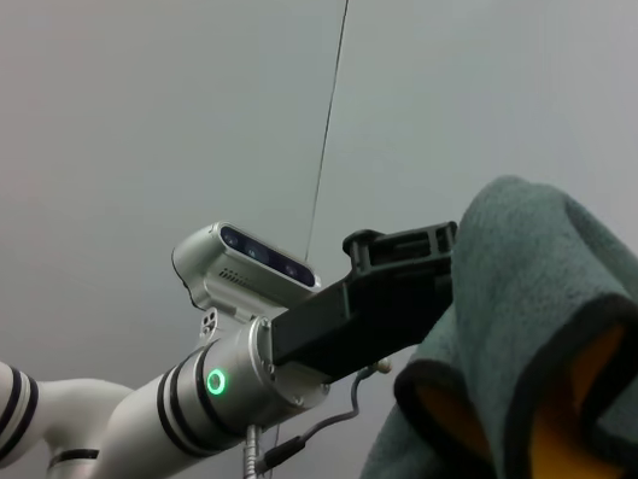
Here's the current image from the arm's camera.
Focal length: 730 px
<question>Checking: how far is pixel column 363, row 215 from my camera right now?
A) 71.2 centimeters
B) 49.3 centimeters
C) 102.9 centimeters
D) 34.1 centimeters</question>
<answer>A)</answer>
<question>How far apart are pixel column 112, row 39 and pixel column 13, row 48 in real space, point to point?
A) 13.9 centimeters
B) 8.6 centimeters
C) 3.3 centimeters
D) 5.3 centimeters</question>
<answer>B)</answer>
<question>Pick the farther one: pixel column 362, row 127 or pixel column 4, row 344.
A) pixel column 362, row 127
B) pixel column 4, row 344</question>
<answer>A)</answer>
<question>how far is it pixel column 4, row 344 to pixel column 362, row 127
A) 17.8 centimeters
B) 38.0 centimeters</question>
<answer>B)</answer>
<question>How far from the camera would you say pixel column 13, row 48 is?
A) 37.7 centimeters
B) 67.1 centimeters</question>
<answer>B)</answer>
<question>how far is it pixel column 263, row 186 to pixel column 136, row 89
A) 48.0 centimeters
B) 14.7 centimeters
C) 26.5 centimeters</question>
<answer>B)</answer>
